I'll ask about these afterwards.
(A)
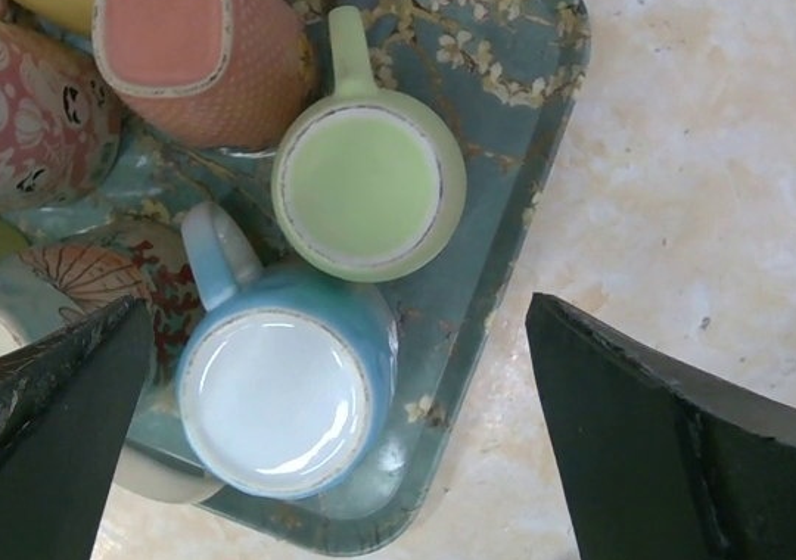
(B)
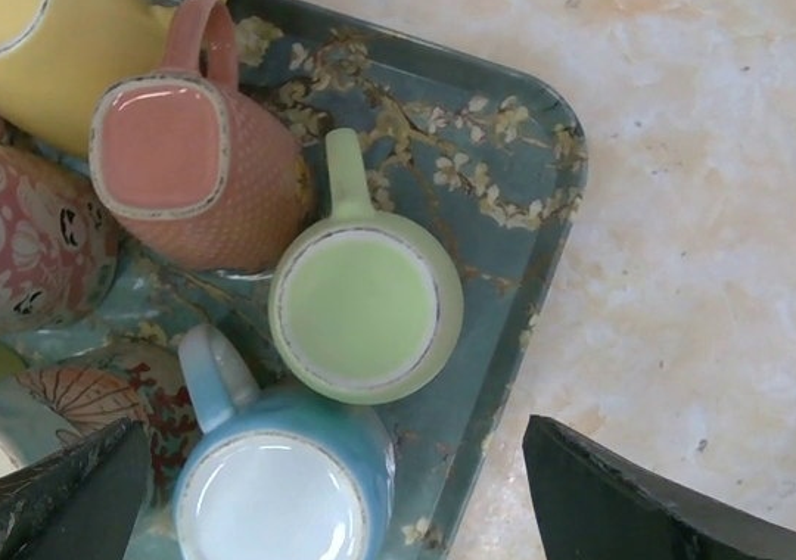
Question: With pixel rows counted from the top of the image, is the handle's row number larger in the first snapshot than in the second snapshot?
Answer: no

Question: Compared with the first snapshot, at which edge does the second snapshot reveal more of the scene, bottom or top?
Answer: top

